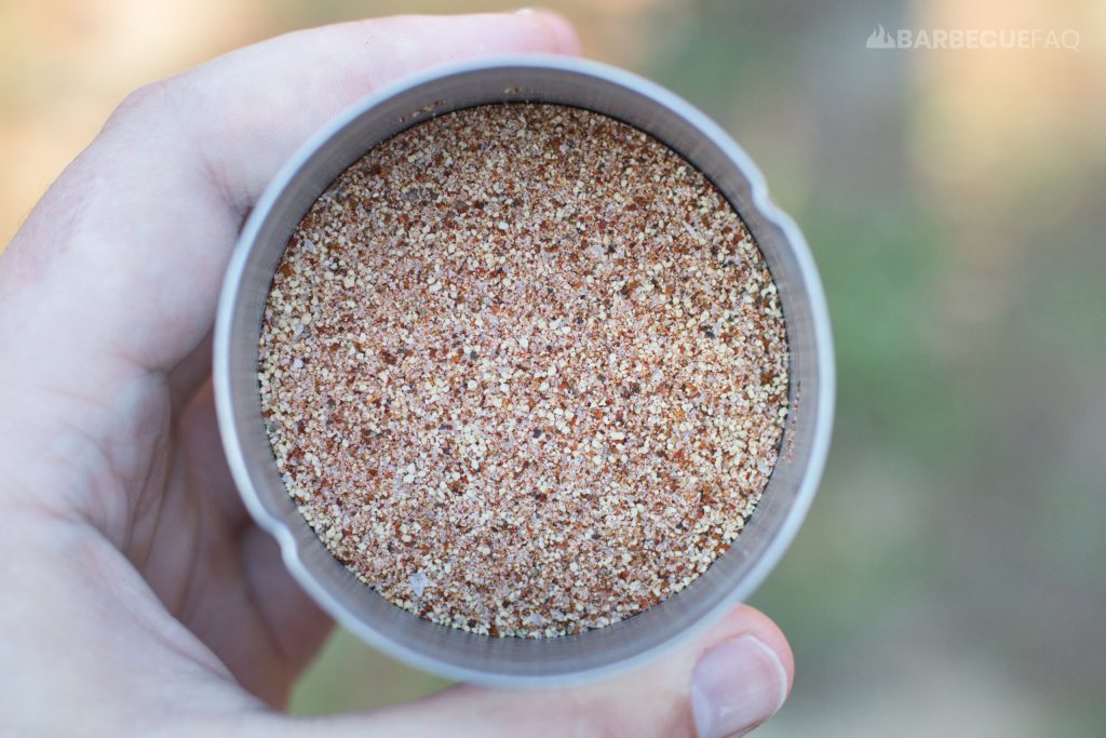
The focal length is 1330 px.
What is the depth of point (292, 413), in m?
0.19
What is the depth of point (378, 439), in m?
0.20
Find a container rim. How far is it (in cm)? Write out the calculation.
Location: (761, 210)
Edges: (221, 430), (823, 303)
Apparent size = √((823 − 221)² + (430 − 303)²) = 615 px
True size ≈ 7.9 cm
Depth = focal length × true size ÷ apparent size = 1330 × 7.9 ÷ 615 = 17.1 cm
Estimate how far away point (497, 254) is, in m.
0.20
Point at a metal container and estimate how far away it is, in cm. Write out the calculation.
Location: (259, 454)
Edges: (427, 74), (617, 671)
Apparent size = √((617 − 427)² + (671 − 74)²) = 627 px
True size ≈ 8.4 cm
Depth = focal length × true size ÷ apparent size = 1330 × 8.4 ÷ 627 = 17.8 cm
